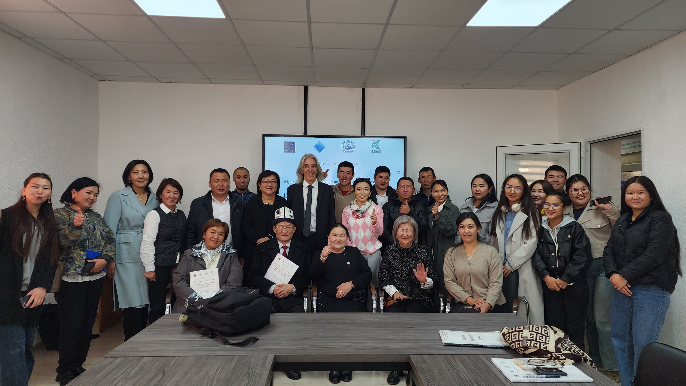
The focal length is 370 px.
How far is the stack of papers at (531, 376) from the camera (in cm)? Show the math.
Endpoints: (491, 358), (593, 380)
Physical span: about 38.5 cm
Span in pixels = sqrt((593 - 491)^2 + (380 - 358)^2) = 104 px
Distance = focal length * physical span / span in pixels = 370 * 38.5 / 104 = 137.0 cm
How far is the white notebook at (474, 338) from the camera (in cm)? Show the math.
Endpoints: (440, 337), (502, 339)
Physical span: about 28.2 cm
Span in pixels = sqrt((502 - 440)^2 + (339 - 337)^2) = 62 px
Distance = focal length * physical span / span in pixels = 370 * 28.2 / 62 = 168.3 cm
